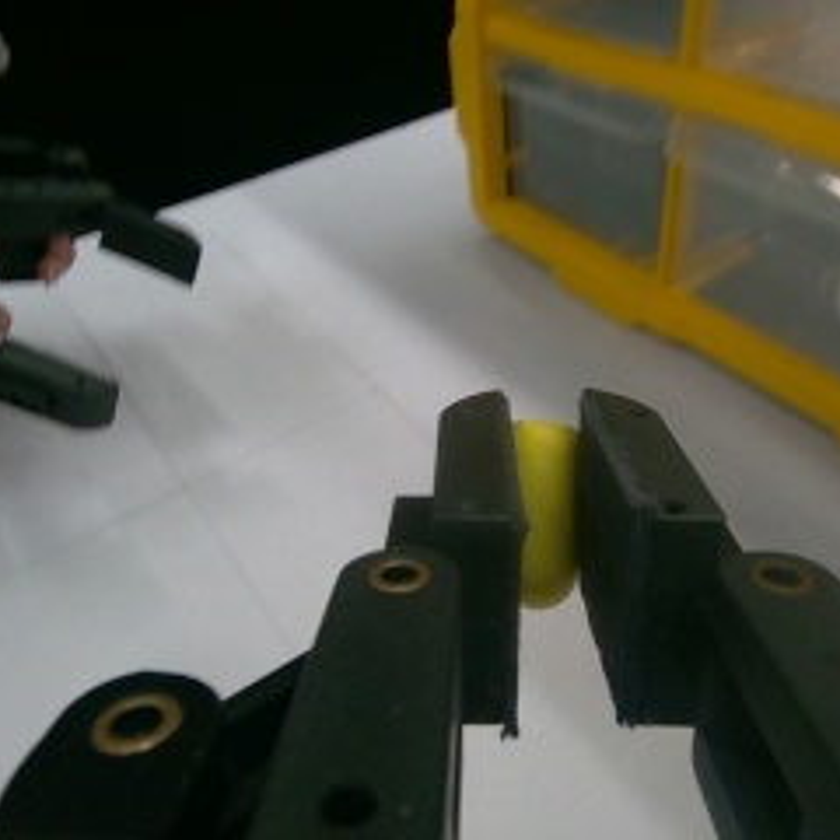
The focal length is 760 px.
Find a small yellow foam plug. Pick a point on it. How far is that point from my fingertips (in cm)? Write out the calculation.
Where the fingertips would meet: at (534, 463), depth: about 11.2 cm
Small yellow foam plug: at (544, 439), depth: about 9.7 cm
Ahead = object depth - fingertip depth = 9.7 - 11.2 = -1.5 cm
Right of the fingertips: about 0.0 cm
Down from the fingertips: about -0.4 cm
Straight-line distance = sqrt(ahead^2 + right^2 + down^2) = sqrt((-1.5)^2 + 0.0^2 + (-0.4)^2) = 1.6 cm
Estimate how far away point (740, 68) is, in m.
0.27
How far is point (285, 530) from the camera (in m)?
0.29
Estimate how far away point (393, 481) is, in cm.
30.4
